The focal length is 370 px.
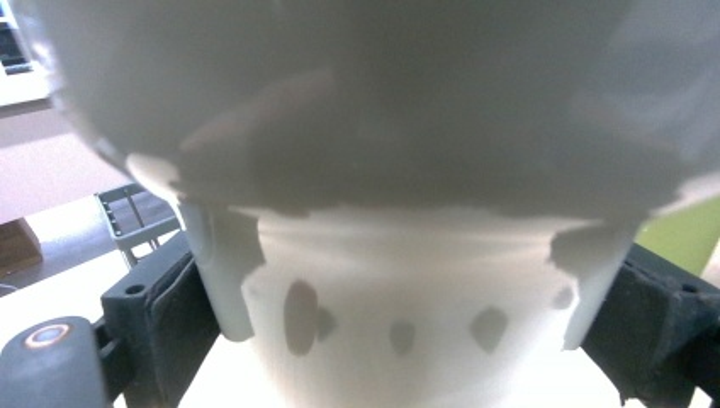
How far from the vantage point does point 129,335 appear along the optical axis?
2.59 inches

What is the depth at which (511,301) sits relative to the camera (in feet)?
0.19

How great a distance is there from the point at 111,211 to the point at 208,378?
0.13 meters

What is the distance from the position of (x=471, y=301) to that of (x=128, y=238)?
0.22 m

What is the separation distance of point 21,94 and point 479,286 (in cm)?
153.3

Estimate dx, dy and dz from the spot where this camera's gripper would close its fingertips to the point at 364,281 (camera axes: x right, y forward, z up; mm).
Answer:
(-9, -58, -4)

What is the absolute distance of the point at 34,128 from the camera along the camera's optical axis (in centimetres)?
117.9

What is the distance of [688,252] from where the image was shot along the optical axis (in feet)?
0.82

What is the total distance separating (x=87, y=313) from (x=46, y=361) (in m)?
0.33

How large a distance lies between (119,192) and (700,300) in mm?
331

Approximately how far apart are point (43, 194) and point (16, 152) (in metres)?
0.16

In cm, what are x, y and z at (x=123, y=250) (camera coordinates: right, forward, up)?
(-14.1, 21.9, -2.8)

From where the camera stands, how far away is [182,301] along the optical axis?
0.07 metres

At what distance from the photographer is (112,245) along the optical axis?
161.3 centimetres

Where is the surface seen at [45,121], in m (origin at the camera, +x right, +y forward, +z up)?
(-1.025, 1.190, 0.269)

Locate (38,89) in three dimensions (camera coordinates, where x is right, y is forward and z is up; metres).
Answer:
(-1.001, 1.138, 0.358)

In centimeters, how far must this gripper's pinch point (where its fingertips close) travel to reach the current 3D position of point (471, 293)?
5.8

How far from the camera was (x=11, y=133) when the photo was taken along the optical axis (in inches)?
45.22

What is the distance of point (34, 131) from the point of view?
1.18m

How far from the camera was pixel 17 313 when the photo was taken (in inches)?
12.98
